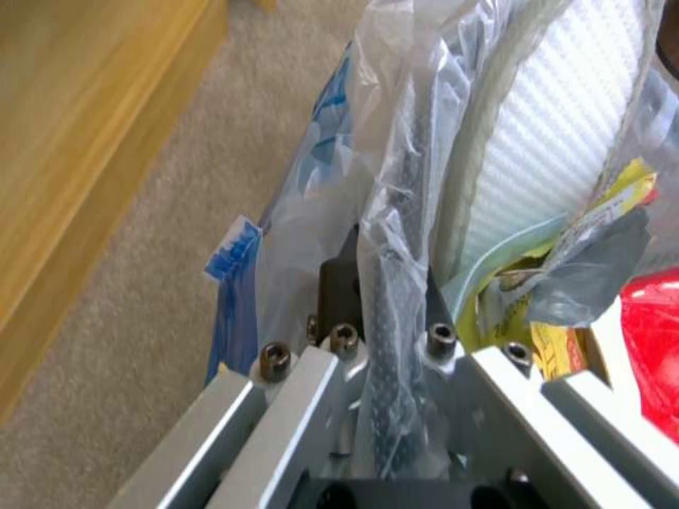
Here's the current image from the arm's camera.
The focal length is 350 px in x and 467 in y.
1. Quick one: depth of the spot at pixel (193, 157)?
around 51.1 cm
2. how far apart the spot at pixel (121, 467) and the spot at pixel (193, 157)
around 31.8 cm
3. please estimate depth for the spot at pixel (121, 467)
around 38.3 cm
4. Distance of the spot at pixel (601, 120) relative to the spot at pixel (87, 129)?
around 46.9 cm
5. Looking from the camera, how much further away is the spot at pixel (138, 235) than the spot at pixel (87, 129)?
around 7.1 cm
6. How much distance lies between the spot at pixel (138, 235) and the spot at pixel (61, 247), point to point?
around 10.4 cm
